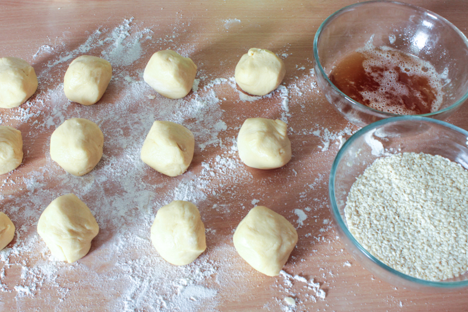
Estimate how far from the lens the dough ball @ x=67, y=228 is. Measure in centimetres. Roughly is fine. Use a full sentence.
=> The image puts the dough ball @ x=67, y=228 at a depth of 42 cm.
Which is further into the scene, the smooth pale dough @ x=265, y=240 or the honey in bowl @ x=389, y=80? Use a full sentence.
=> Of the two, the smooth pale dough @ x=265, y=240 and the honey in bowl @ x=389, y=80, the farther is the honey in bowl.
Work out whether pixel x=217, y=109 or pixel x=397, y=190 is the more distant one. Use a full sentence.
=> Of pixel x=217, y=109 and pixel x=397, y=190, the more remote from the camera is pixel x=217, y=109.
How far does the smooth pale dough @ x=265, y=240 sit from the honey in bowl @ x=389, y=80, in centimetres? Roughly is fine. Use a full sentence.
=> The 3D distance between the honey in bowl @ x=389, y=80 and the smooth pale dough @ x=265, y=240 comes to 25 cm.
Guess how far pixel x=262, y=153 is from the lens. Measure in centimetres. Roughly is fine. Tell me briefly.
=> The z-distance from the camera to pixel x=262, y=153 is 46 cm.
